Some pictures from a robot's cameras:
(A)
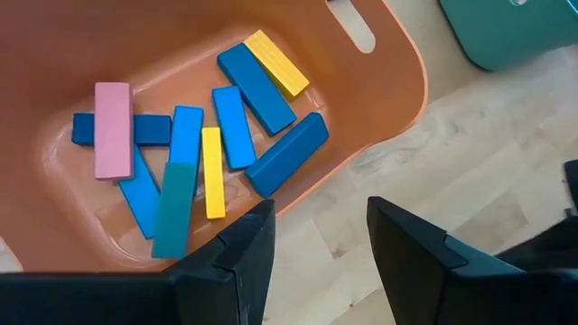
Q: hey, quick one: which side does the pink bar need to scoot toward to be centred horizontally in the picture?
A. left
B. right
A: B
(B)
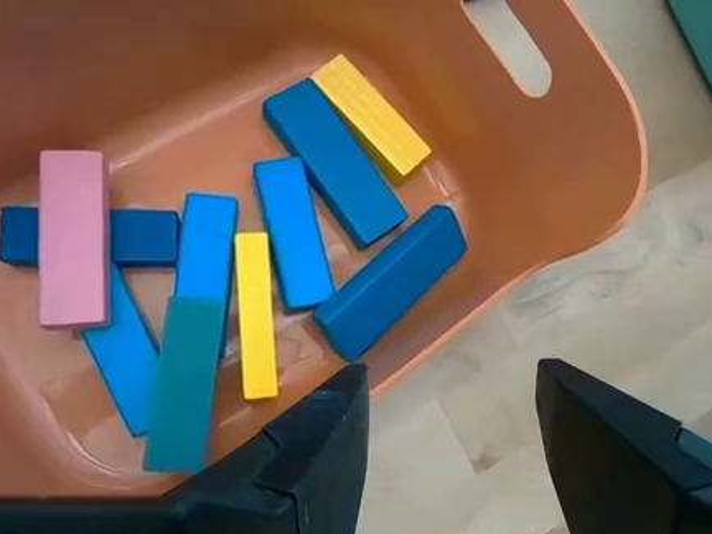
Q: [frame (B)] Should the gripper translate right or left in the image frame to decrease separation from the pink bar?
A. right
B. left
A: B
